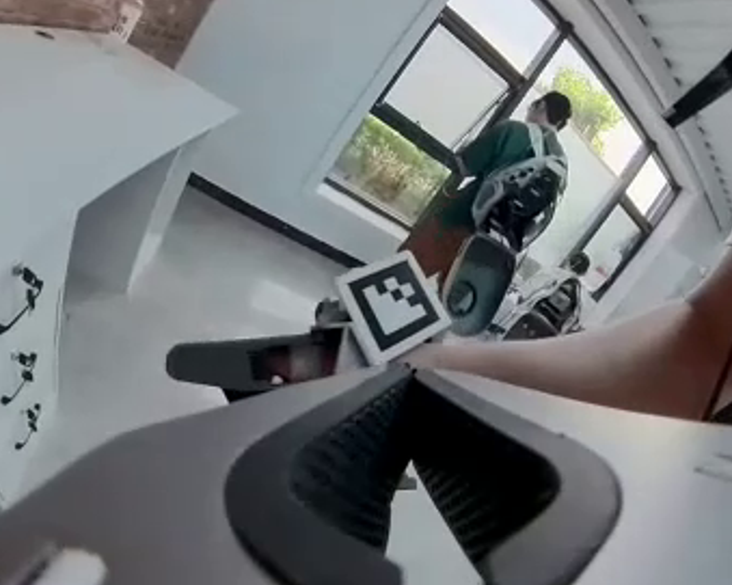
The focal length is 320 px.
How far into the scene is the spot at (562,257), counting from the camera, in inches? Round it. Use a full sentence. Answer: From the viewpoint of this photo, the spot at (562,257) is 128 in away.
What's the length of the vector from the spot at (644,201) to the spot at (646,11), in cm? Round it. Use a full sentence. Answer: Measured in 3D, the distance from the spot at (644,201) to the spot at (646,11) is 232 cm.
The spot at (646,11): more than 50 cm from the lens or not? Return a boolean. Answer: True
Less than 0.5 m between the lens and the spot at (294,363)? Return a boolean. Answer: True
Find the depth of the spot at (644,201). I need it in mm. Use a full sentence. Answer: The depth of the spot at (644,201) is 2977 mm.
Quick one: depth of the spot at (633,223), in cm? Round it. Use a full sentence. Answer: The spot at (633,223) appears at a camera distance of 311 cm.
